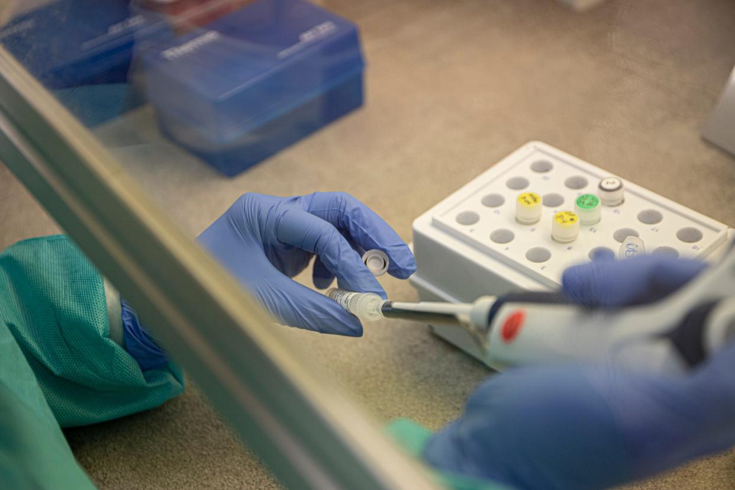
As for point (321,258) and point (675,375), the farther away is point (321,258).
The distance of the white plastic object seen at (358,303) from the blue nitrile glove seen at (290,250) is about 9 cm.
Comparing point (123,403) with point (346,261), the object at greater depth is point (123,403).
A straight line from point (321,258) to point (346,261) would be 2 cm long.
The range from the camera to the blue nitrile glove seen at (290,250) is 77 cm.
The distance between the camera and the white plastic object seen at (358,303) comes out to 71 cm.
